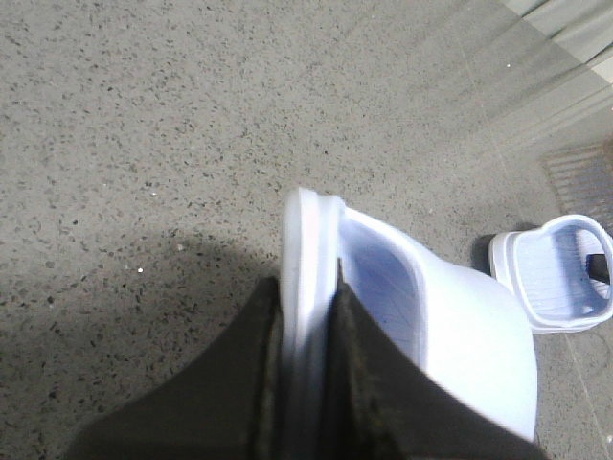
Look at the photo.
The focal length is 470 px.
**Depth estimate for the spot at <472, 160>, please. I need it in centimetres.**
Around 45.2 cm.

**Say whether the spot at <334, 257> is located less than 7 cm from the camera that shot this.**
No

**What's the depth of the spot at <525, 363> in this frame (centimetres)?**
I'd say 17.8 cm.

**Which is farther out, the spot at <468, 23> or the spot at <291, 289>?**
The spot at <468, 23> is further away.

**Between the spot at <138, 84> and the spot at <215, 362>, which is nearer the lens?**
Looks like the spot at <215, 362>.

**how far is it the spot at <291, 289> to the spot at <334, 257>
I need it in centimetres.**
Around 1.5 cm, point to point.

